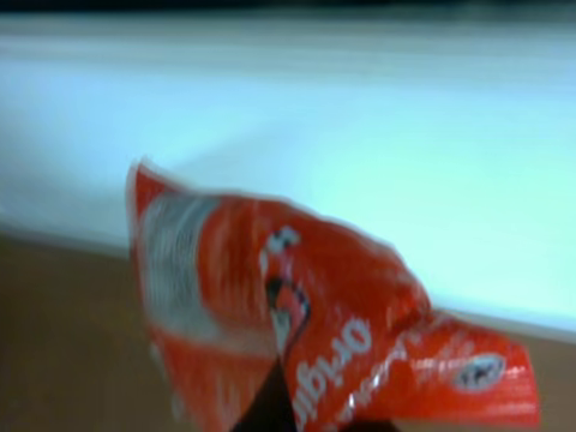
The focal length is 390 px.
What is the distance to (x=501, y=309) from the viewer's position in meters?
0.547

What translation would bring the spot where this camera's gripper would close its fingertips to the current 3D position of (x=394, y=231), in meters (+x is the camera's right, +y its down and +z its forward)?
(0.131, -0.015, 0.401)

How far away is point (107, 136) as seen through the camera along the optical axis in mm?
544

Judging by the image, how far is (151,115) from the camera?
0.487 metres

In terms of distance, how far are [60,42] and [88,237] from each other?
1.360 feet

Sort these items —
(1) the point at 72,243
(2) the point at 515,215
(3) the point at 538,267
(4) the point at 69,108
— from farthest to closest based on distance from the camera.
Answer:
(1) the point at 72,243 → (4) the point at 69,108 → (3) the point at 538,267 → (2) the point at 515,215

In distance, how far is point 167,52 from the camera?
1.356ft

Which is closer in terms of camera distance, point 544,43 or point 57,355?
point 544,43

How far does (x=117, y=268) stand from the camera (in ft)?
2.363

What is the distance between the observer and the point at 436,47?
320mm

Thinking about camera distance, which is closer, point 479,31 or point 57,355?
point 479,31

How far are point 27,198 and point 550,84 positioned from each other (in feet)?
2.701

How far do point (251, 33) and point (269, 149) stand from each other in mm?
134

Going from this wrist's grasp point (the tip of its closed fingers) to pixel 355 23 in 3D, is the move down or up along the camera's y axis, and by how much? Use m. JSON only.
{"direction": "up", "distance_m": 0.202}

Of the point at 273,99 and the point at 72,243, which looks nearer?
the point at 273,99

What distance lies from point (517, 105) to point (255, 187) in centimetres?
31.9

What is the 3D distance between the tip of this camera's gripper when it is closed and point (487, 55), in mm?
316

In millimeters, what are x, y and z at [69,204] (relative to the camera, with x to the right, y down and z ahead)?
(-384, -20, 709)

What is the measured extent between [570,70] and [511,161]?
0.097m

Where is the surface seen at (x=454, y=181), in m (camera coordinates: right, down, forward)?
(0.180, -0.037, 0.410)

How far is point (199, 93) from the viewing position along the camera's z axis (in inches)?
17.21

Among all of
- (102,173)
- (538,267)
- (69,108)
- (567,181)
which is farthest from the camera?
(102,173)

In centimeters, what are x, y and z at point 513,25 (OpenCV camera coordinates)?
(17.9, -15.2, 29.5)

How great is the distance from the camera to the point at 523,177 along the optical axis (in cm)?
37.7

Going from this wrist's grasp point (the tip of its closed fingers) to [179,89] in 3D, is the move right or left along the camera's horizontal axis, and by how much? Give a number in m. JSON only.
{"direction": "left", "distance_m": 0.127}

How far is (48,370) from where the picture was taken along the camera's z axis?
0.598 meters

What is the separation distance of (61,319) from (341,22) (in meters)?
0.624
